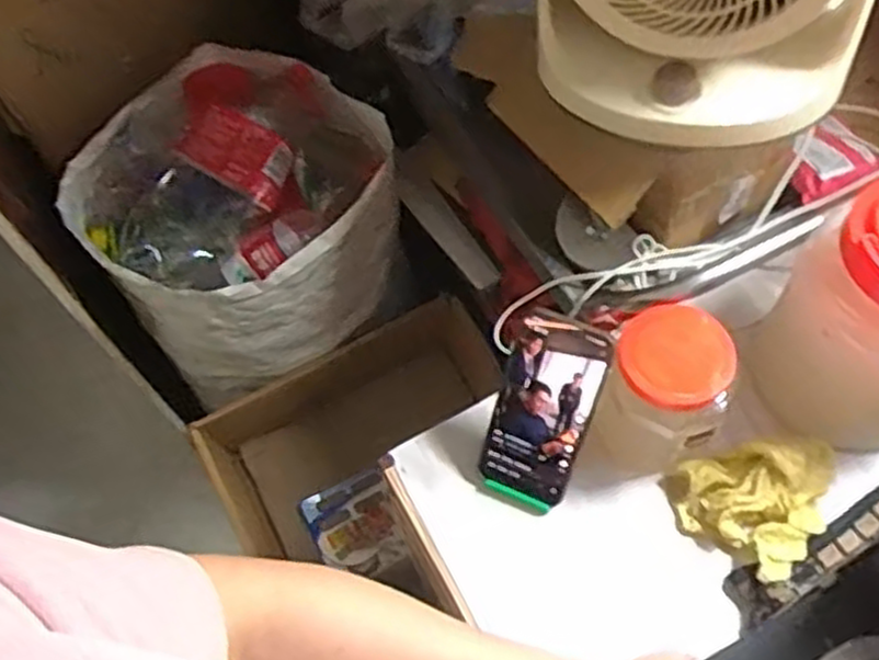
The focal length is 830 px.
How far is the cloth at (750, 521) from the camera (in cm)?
67.1
